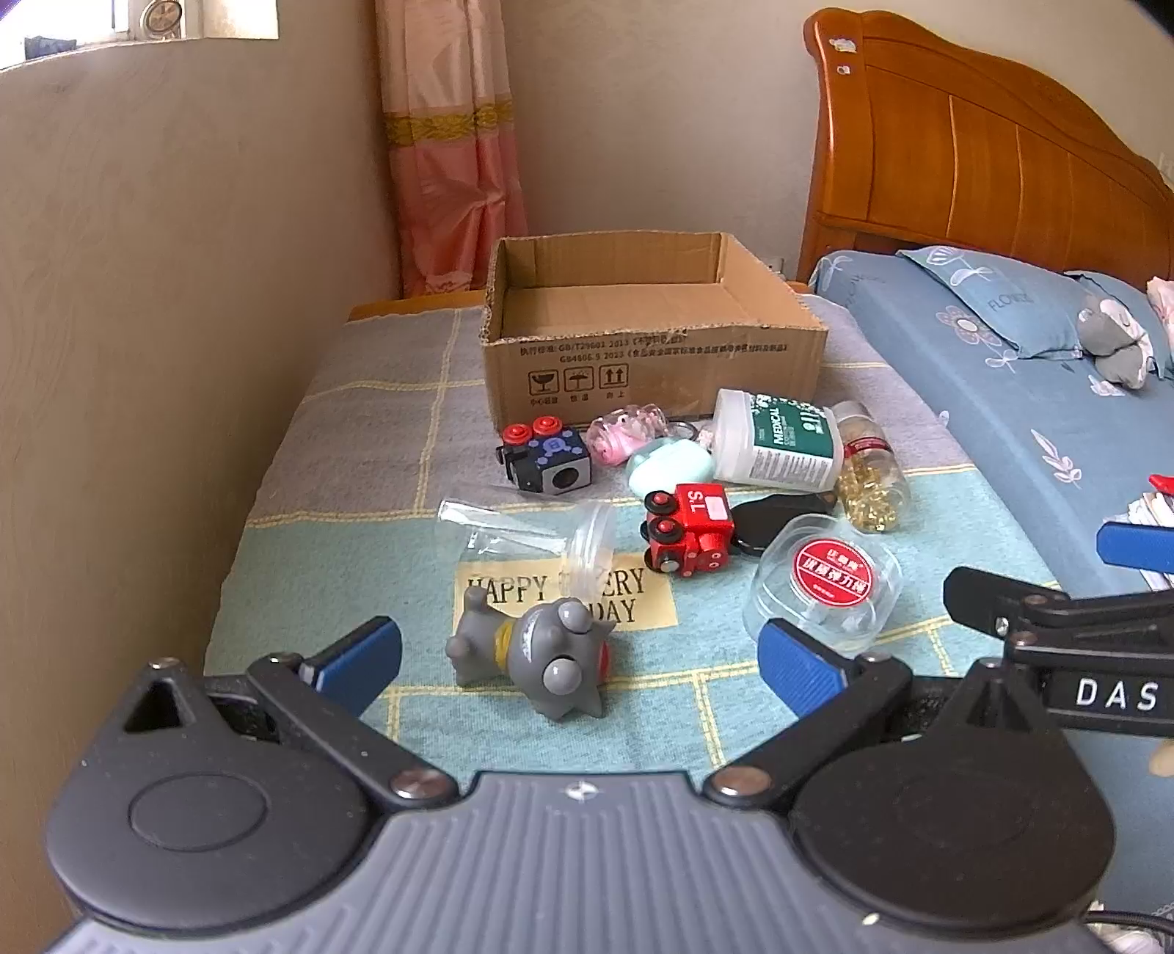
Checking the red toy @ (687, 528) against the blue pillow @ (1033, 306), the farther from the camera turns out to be the blue pillow.
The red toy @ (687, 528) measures 5.2 centimeters across.
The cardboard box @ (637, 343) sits 35.5 centimeters from the camera.
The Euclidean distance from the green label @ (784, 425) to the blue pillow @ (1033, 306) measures 96.3 centimeters.
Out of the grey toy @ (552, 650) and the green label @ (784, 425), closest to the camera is the grey toy.
